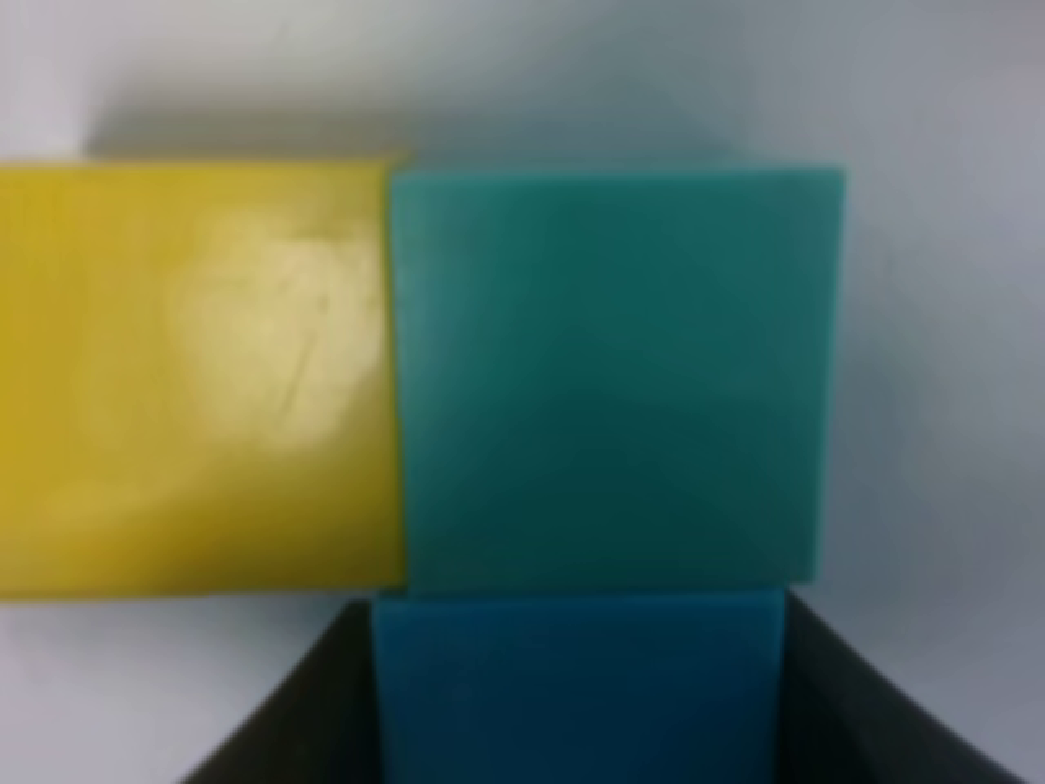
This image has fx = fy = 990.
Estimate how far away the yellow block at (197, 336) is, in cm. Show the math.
True size ≈ 3.9 cm
Opposite edges: (195, 164), (201, 594)
Size in pixels = √((201 − 195)² + (594 − 164)²) = 430 px
Distance from the camera = focal length × true size / size in pixels = 990 × 3.9 / 430 = 9.0 cm
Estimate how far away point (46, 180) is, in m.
0.08
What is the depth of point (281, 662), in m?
0.14
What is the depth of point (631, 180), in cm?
8.6
